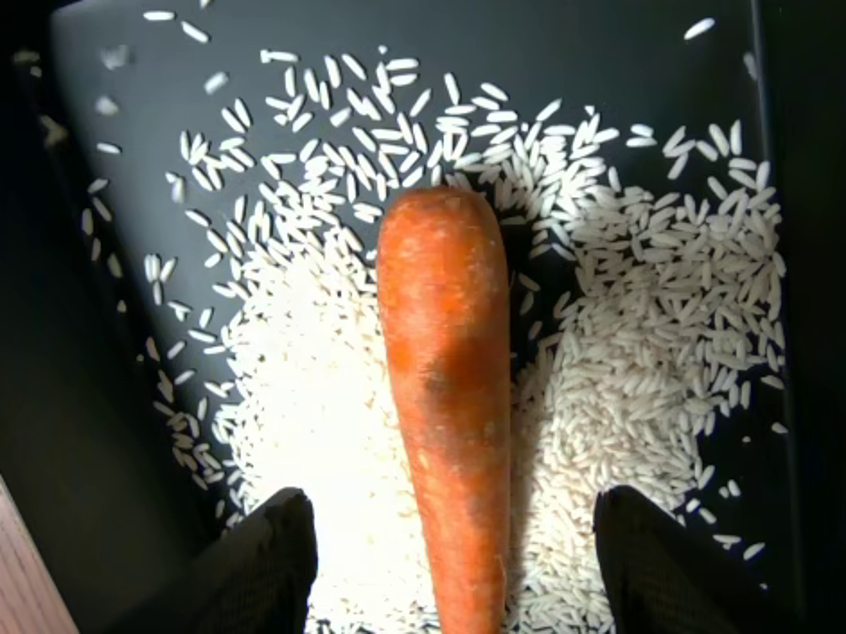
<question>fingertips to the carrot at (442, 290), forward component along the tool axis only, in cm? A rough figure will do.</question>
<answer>4 centimetres</answer>
